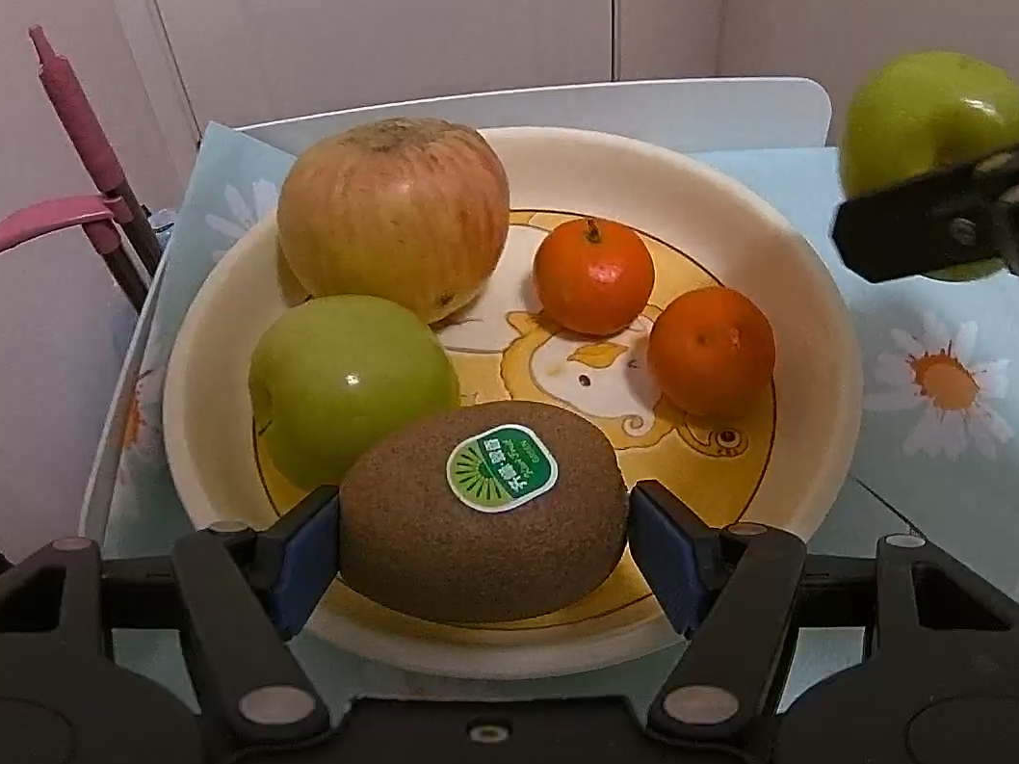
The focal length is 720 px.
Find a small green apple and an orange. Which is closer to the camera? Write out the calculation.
Small green apple: at (345, 370), depth ≈ 17.0 cm
Orange: at (709, 344), depth ≈ 19.1 cm
Depths: 17.0 < 19.1
Answer: small green apple
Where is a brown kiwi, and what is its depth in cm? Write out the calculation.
Pixel: (426, 553)
Edges: (341, 512), (626, 512)
Apparent size = 626 - 341 = 285 px
True size ≈ 5.6 cm
Distance = focal length × true size / apparent size = 720 × 5.6 / 285 = 14.1 cm
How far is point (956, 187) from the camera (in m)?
0.11
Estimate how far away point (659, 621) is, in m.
0.14
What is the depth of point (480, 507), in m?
0.13
